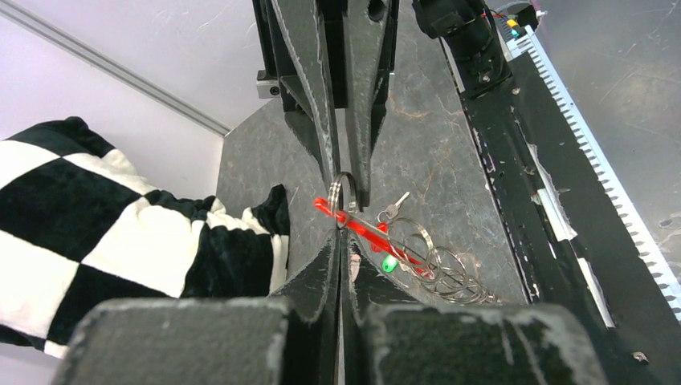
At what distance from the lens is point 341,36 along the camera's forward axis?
170mm

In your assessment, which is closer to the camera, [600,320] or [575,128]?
[600,320]

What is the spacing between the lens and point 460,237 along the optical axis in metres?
0.473

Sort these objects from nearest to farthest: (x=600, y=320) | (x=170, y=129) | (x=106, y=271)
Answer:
(x=600, y=320), (x=106, y=271), (x=170, y=129)

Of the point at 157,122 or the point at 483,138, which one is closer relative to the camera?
the point at 483,138

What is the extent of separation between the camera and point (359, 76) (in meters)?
0.144

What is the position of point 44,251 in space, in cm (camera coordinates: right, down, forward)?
(-44.2, 8.5, 50.4)

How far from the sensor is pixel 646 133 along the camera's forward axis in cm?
37.8

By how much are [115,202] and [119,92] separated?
47.3 centimetres

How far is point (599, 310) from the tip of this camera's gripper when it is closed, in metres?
0.342

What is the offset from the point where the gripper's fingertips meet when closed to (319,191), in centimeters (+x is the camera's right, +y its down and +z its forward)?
(-5.2, -2.3, 55.0)

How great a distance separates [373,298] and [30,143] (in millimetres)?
780

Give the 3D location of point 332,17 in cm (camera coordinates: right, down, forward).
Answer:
(-0.6, -8.3, 16.2)

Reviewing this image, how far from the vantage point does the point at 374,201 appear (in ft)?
1.958

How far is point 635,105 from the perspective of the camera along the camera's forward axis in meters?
0.395

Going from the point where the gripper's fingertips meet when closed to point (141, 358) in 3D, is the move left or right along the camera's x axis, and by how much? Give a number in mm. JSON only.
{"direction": "left", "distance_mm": 16}

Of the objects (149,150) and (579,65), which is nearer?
(579,65)

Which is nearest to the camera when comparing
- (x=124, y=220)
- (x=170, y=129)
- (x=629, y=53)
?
(x=629, y=53)

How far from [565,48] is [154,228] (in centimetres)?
68.9

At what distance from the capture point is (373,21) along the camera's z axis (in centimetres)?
14.5

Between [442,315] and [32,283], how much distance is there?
2.175 feet

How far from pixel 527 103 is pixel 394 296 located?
492 millimetres

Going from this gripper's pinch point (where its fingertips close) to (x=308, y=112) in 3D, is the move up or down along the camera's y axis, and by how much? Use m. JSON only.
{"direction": "up", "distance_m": 0.055}

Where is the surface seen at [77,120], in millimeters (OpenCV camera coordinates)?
(-557, -152, 713)

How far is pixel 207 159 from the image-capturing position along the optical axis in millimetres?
1045

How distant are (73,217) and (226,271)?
247 mm

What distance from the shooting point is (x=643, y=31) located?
420 mm
